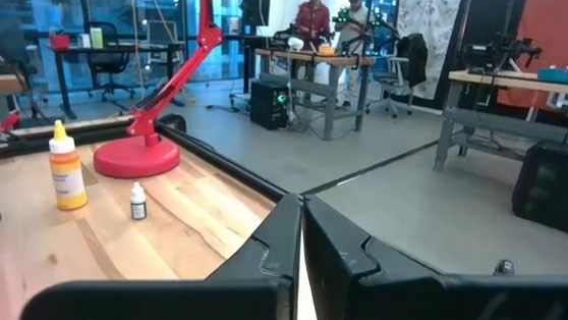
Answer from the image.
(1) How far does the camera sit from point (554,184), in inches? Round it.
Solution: 76 in.
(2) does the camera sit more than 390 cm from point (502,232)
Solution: No.
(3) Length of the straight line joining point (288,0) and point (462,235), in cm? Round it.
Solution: 296 cm.
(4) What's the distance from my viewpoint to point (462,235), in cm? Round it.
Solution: 179 cm.
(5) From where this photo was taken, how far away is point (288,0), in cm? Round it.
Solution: 361 cm.
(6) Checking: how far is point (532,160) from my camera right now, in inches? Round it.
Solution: 79 in.
